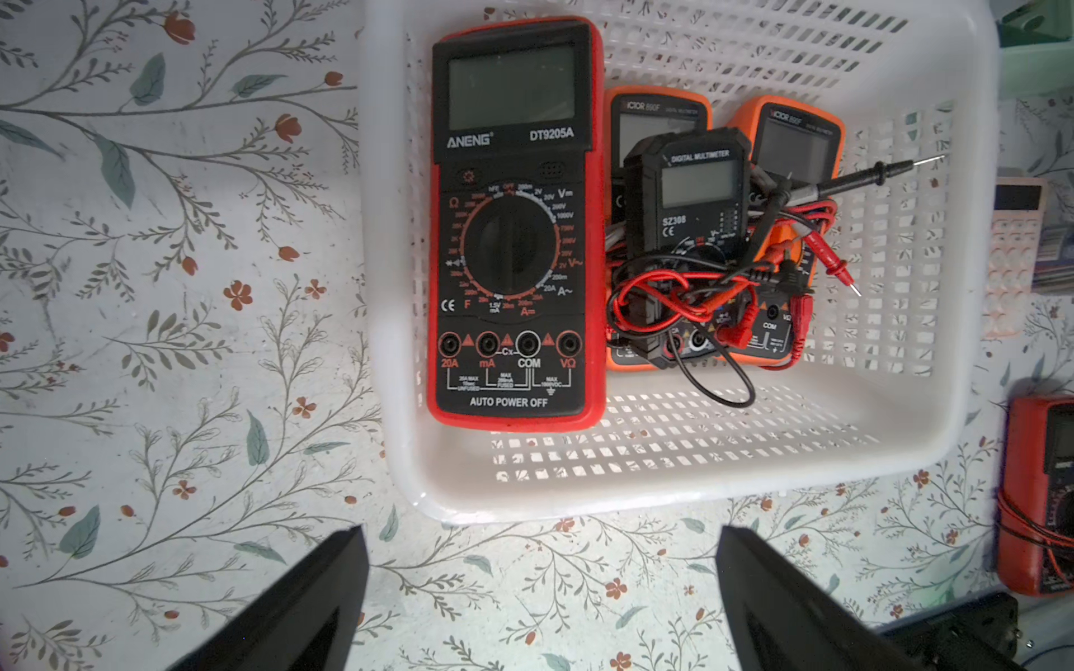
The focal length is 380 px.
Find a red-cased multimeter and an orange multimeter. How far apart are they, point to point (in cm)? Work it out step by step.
Red-cased multimeter: at (516, 259), depth ≈ 17.5 cm
Orange multimeter: at (643, 110), depth ≈ 23.7 cm
Offset in the image plane ≈ 12.6 cm
Depth offset = 23.7 - 17.5 = 6.2 cm
Distance = √(offset in the image plane² + depth offset²) = √(12.6² + 6.2²) = 14.0 cm
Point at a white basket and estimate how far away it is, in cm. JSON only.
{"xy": [863, 413], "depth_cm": 27.7}
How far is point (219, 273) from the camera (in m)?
0.239
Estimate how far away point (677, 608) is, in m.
0.326
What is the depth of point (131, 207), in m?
0.227
